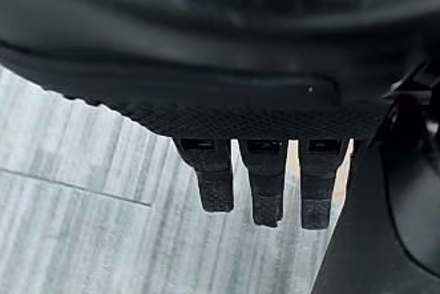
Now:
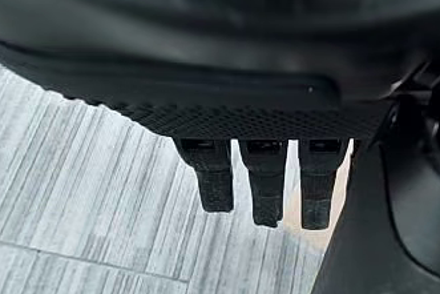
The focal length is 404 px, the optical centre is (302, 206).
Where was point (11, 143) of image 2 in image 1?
out of view
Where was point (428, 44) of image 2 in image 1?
on the gripper
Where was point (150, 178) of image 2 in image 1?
hidden
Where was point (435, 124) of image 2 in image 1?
on the gripper
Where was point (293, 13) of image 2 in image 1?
on the gripper
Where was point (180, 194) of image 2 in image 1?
hidden
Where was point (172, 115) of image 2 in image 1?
on the gripper
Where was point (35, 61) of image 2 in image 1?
on the gripper
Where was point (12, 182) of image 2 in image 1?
out of view
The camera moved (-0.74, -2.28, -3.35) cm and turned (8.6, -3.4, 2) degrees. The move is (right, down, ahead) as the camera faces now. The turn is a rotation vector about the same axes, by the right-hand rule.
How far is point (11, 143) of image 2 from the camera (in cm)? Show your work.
In image 1: out of view, so can't triangulate
Depth: about 66.6 cm
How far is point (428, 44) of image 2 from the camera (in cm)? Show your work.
In image 1: it moves with the camera, so can't triangulate
Depth: about 5.3 cm
